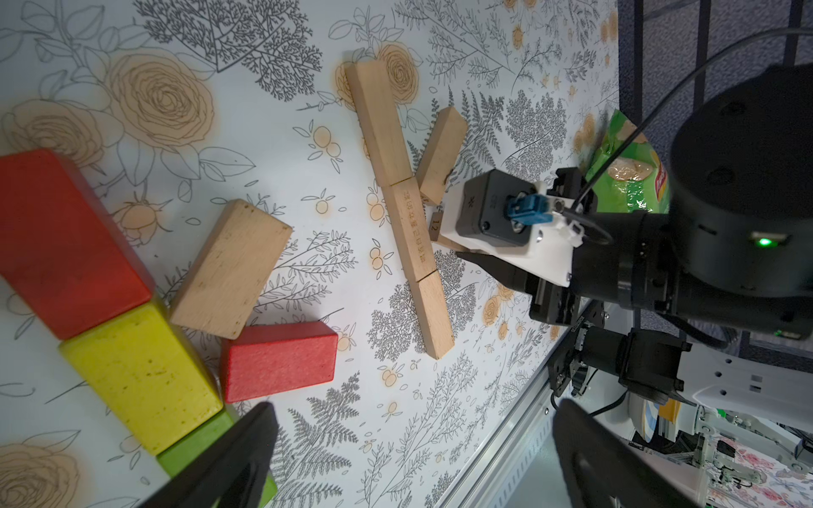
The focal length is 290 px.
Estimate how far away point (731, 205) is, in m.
0.10
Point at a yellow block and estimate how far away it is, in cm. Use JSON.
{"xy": [134, 357], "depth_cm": 11.7}
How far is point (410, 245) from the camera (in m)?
0.22
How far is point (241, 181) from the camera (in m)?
0.16
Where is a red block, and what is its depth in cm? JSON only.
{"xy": [277, 358], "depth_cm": 15.4}
